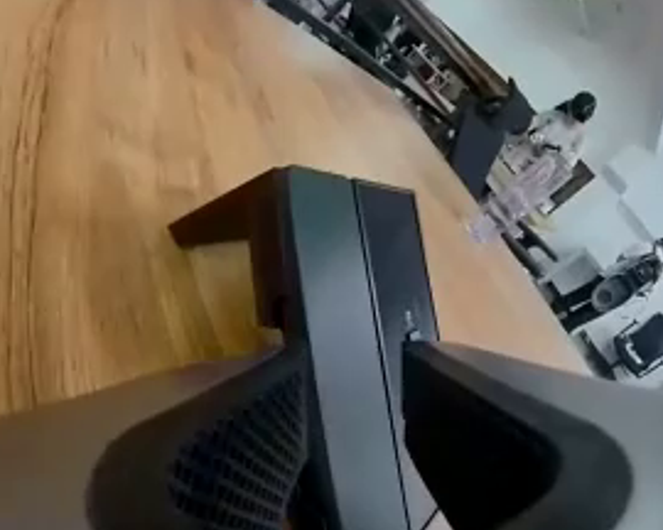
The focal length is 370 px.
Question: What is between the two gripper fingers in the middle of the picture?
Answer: It is a black, boxy object with a long seam running along it.

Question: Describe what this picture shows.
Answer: A gripper's two dark fingers are around a black boxy object on a wooden tabletop, with a cluttered room and a person in the background.

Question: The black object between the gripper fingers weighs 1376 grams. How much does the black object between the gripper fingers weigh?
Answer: 1376 grams

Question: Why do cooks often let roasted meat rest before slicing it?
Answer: Resting helps the meat keep more of its juices when it is cut.

Question: Point x=622, y=114 vs point x=47, y=332, which is nearer the lens? Answer in a sentence.
Answer: It's point x=47, y=332.

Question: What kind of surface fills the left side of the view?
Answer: It is a light brown wooden surface with visible grain.

